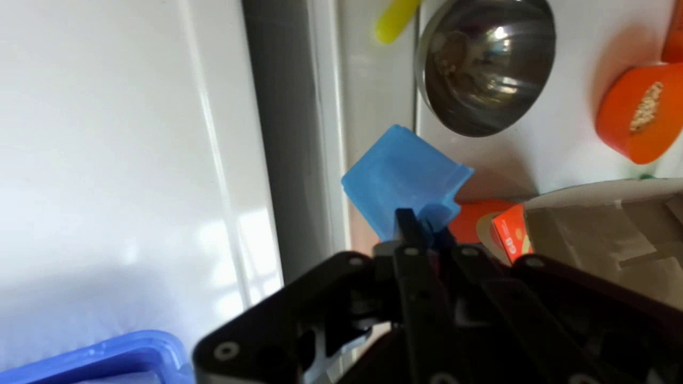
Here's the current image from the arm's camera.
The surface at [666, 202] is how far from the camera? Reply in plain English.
The distance between the camera and the surface at [666, 202] comes out to 31.9 cm.
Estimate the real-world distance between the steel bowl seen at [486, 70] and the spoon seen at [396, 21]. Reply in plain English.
The vector from the steel bowl seen at [486, 70] to the spoon seen at [396, 21] has a length of 8.5 cm.
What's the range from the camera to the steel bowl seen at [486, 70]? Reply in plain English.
The scene depth at the steel bowl seen at [486, 70] is 32.3 cm.
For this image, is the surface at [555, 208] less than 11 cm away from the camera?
No
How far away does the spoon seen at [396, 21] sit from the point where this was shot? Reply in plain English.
The range from the camera to the spoon seen at [396, 21] is 32.6 cm.
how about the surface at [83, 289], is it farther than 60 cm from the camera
No
